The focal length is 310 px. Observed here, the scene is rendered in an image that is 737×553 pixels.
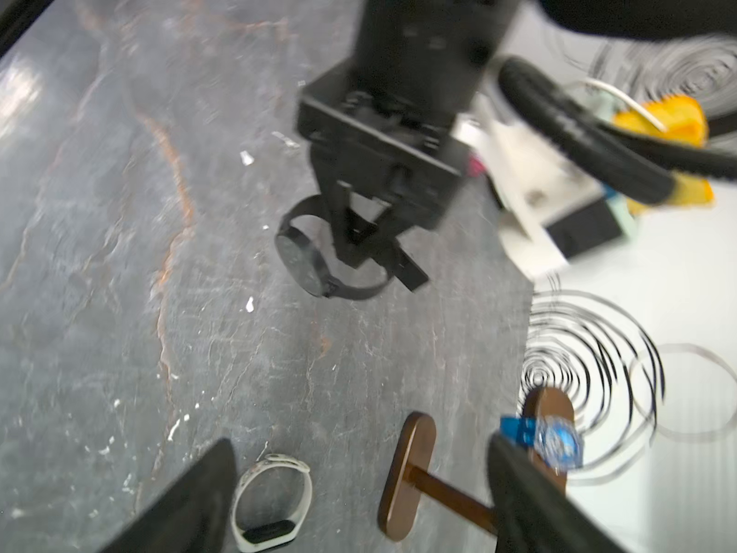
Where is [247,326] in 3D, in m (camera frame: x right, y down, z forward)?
(-0.102, 0.039, 0.258)

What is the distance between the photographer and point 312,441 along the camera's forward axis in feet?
0.96

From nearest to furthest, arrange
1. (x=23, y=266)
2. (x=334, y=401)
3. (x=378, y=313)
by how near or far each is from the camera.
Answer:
(x=23, y=266)
(x=334, y=401)
(x=378, y=313)

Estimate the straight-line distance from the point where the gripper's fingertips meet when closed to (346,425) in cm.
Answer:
24.3

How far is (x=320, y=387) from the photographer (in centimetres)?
30.1

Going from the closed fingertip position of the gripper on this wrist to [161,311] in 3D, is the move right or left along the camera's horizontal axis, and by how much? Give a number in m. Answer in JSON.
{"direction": "left", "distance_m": 0.147}

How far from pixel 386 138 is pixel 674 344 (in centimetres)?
61.3

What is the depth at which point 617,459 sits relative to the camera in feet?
1.57

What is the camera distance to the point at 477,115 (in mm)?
129

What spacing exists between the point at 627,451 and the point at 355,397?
0.45 metres

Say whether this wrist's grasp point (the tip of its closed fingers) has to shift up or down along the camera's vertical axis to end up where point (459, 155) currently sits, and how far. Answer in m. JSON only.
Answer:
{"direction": "up", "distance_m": 0.092}

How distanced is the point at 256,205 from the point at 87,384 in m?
0.16

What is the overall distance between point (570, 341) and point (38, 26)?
0.74 m

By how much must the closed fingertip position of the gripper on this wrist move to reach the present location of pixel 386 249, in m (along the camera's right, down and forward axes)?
(0.011, -0.065, 0.088)

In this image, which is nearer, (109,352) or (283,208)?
(109,352)

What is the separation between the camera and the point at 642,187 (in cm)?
9.5

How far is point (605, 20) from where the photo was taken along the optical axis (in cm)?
8.8

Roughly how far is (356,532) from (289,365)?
187 millimetres

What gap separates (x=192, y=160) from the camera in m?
0.23

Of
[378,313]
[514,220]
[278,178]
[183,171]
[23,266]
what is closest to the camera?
[514,220]

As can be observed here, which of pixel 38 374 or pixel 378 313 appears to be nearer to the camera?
pixel 38 374

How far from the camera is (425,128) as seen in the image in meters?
0.12

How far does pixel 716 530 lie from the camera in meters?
0.39

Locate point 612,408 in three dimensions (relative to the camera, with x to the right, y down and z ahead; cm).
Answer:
(39.1, 19.8, 50.4)

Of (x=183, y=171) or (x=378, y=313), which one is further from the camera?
(x=378, y=313)

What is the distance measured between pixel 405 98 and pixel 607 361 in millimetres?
604

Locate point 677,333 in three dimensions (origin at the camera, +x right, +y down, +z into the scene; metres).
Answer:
(0.475, 0.082, 0.486)
